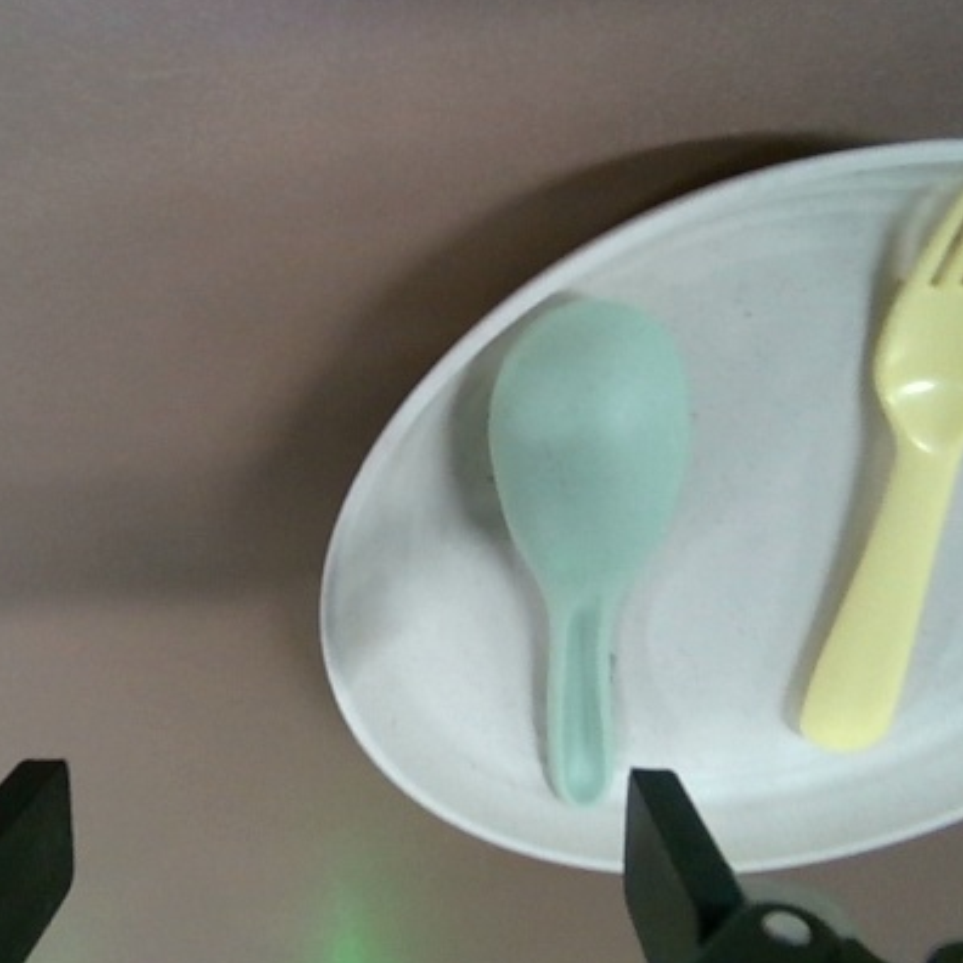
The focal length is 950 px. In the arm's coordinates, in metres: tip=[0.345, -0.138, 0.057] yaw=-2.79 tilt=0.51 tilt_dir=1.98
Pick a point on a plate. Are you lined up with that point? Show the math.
Plate: at (718, 674)
Going straight down, the gripper lands at: (352, 642)
Offset right in the image ≈ 0.090 m
Offset up in the image ≈ -0.035 m
Image right, in the arm's axes = (cos(yaw), sin(yaw)) = (cos(-2.79), sin(-2.79)) = (-0.939, -0.344)
Image up, in the arm's axes = (-sin(yaw), cos(yaw)) = (0.344, -0.939)
Move = offset right × image right + offset up × image up = 0.090 × (-0.939, -0.344) + (-0.035) × (0.344, -0.939) = (-0.097, 0.002) m
New position = tip + move = (0.345, -0.138) + (-0.097, 0.002) = (0.248, -0.136) m
Length of the move = √((-0.097)² + 0.002²) = 0.097 m
Lined up (within 0.02 m)? 0.097 ≥ 0.02, so no
